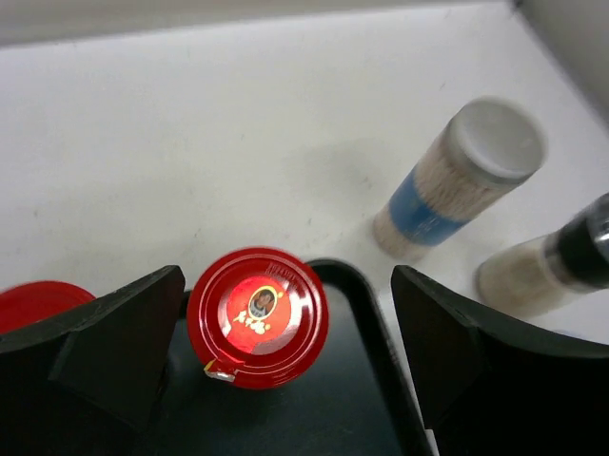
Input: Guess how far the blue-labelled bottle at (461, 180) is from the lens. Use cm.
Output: 22.7 centimeters
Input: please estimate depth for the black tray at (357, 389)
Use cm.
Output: 29.1 centimeters
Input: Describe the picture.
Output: Two dark gripper fingers reach over a dark tray with red-lidded containers, while two other small containers stand on the pale surface to the right.
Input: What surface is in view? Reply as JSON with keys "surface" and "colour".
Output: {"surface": "tabletop", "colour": "white"}
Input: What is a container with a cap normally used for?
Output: It is used to store things and keep them closed in.
